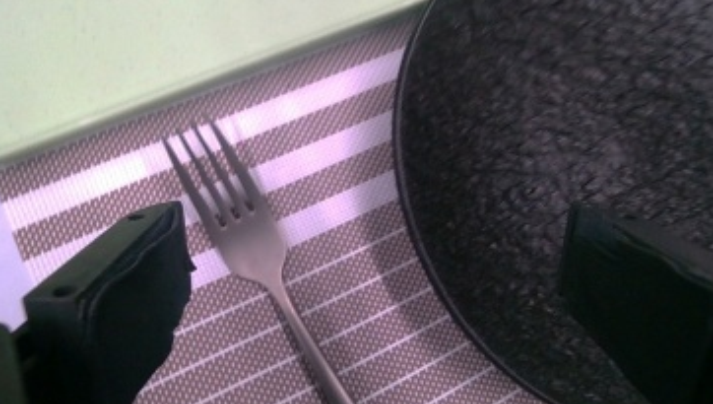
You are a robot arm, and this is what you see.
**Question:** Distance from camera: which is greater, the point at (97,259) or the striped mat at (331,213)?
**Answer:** The striped mat at (331,213)

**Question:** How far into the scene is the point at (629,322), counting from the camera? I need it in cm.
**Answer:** Approx. 7.9 centimeters

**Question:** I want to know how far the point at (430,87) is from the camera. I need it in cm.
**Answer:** Approx. 16.0 centimeters

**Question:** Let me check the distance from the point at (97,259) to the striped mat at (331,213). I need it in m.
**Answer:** Approx. 0.106 meters

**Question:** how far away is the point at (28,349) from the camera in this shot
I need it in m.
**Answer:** Approx. 0.056 meters

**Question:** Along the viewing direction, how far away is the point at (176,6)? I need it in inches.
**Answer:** Approx. 6.4 inches

